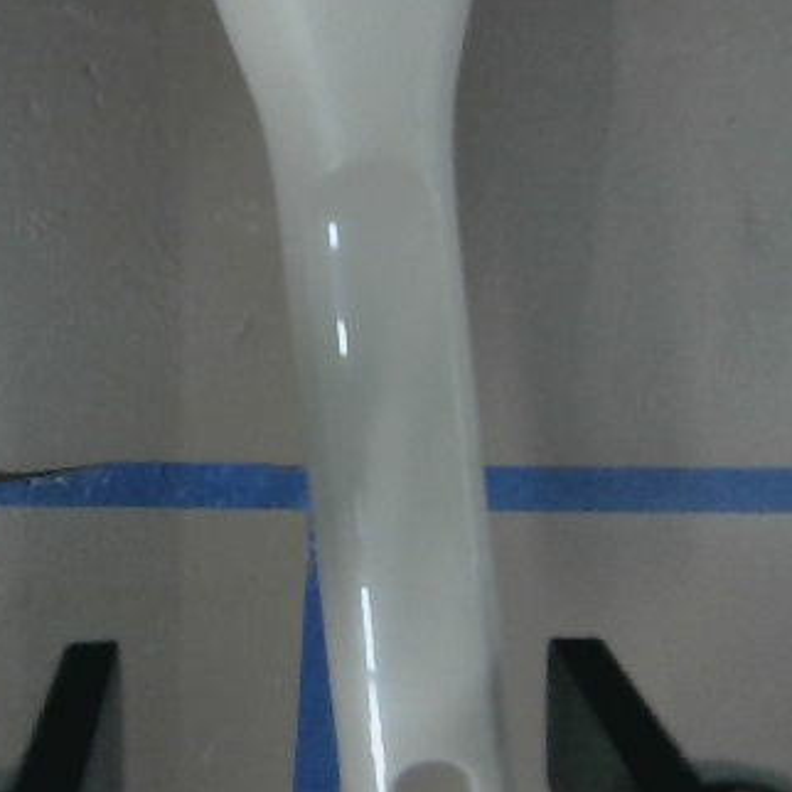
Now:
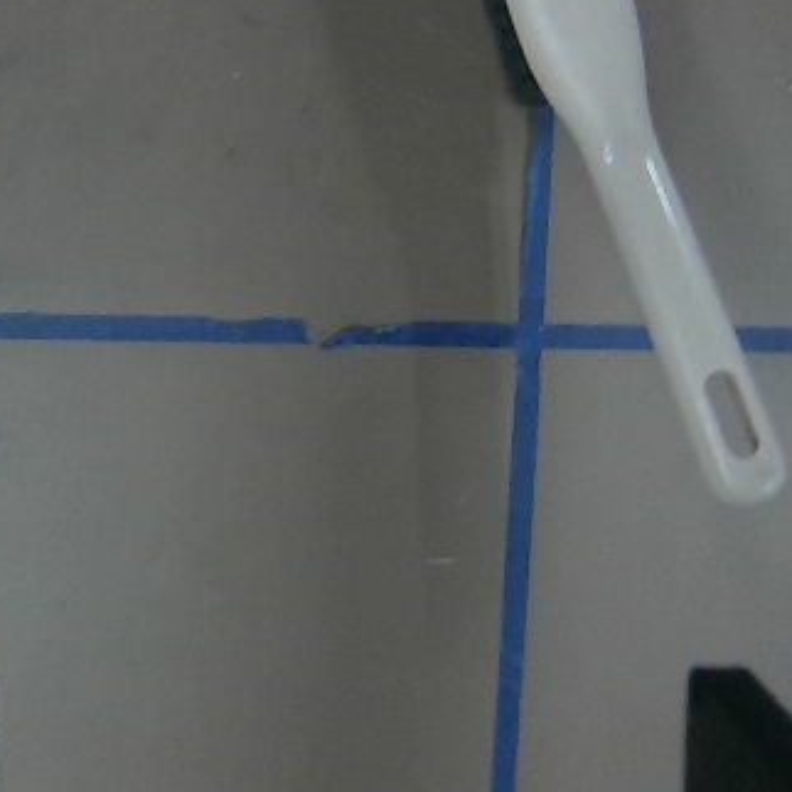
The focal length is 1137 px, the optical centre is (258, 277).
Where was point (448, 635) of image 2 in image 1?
out of view
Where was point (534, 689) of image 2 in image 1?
out of view
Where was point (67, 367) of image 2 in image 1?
out of view
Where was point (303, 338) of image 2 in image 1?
out of view
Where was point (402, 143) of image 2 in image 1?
[56, 117]
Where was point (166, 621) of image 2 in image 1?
out of view
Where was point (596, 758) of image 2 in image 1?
out of view
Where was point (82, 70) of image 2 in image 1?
out of view
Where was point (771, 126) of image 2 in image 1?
out of view
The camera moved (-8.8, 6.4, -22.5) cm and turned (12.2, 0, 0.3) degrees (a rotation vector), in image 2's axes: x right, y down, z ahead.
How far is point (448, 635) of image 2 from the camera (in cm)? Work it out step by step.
In image 1: out of view, so can't triangulate
Depth ≈ 44.8 cm
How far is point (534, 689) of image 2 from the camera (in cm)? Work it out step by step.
In image 1: out of view, so can't triangulate
Depth ≈ 45.2 cm
